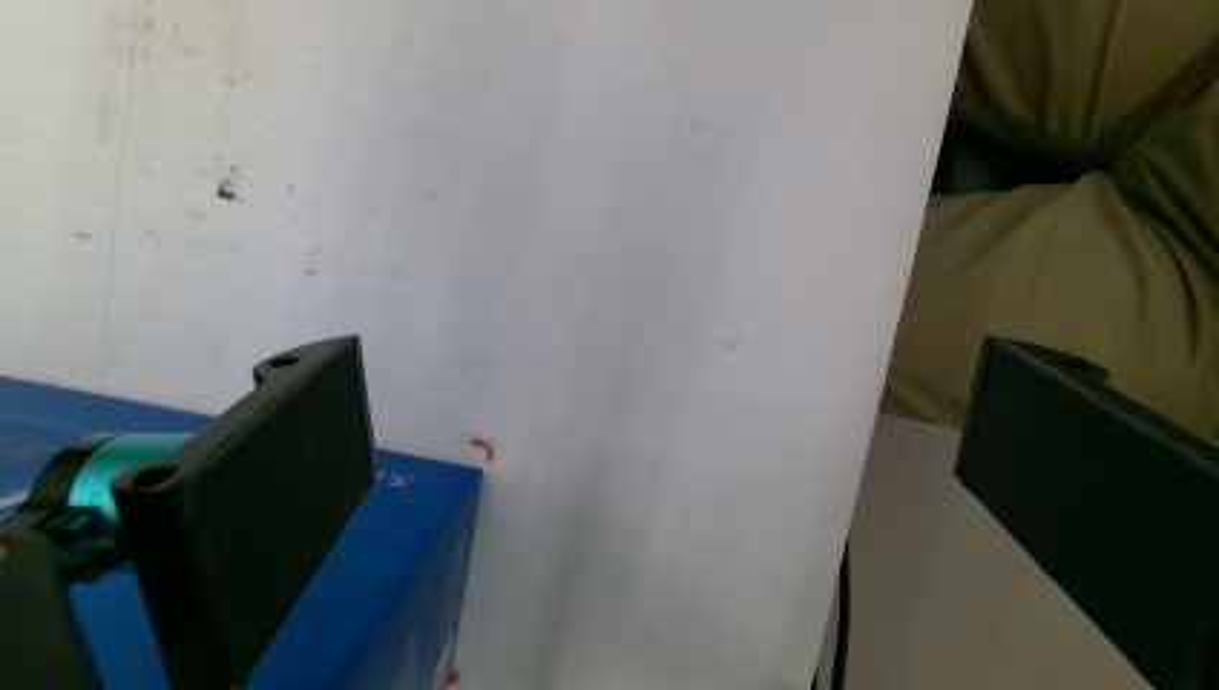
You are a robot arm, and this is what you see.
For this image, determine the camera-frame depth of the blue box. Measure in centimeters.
about 15.0 cm
